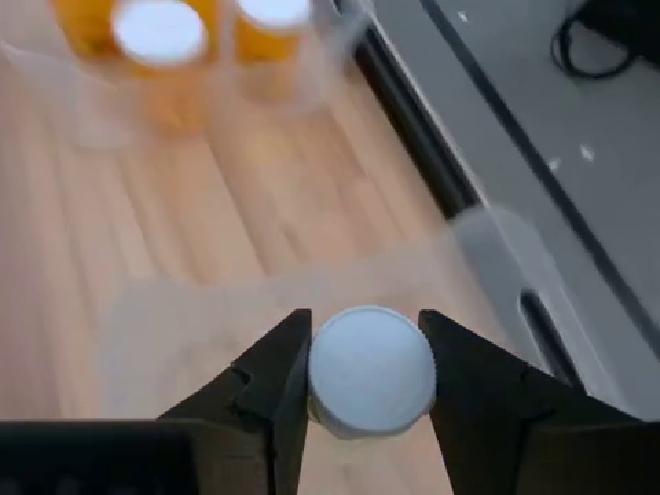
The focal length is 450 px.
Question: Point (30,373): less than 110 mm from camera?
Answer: nope

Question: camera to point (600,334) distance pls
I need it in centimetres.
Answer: 117.2 cm

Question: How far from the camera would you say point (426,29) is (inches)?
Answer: 60.6 in

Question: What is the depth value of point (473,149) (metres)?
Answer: 1.356 m

